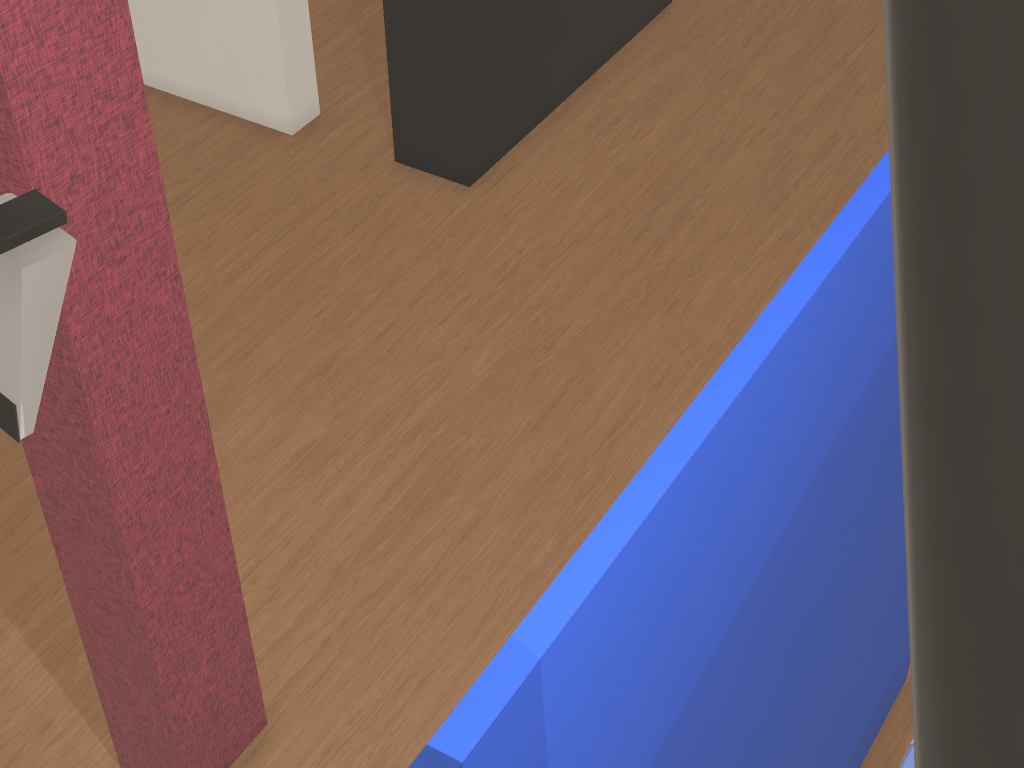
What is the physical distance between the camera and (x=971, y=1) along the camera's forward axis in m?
0.28

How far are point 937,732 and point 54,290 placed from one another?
33.2 centimetres

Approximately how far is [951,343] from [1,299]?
0.35m

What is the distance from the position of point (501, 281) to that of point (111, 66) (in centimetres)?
138.8

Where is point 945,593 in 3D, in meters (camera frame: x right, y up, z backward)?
(0.106, -0.051, -0.387)

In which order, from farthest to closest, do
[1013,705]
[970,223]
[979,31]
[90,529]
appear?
[90,529] > [1013,705] > [970,223] > [979,31]

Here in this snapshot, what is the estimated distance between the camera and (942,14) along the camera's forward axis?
291 millimetres

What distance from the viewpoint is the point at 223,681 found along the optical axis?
188.3cm

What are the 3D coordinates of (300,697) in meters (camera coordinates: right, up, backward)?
(-0.274, -0.406, -2.053)

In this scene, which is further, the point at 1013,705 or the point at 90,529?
the point at 90,529

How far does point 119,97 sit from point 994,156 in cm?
117.8

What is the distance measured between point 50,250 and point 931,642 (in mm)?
322

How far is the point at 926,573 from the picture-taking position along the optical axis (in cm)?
39.3

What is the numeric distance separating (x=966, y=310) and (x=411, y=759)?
1735 mm

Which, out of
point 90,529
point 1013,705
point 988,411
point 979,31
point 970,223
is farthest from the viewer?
point 90,529

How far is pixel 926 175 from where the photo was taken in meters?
0.32

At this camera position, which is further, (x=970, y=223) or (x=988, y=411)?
(x=988, y=411)

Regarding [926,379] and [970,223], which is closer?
[970,223]

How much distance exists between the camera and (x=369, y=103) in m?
3.13

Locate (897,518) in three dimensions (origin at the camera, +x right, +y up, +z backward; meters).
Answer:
(0.381, -0.133, -1.565)

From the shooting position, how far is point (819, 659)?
145.8cm

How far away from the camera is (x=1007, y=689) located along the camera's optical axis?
0.39 meters

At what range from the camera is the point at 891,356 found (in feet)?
4.17
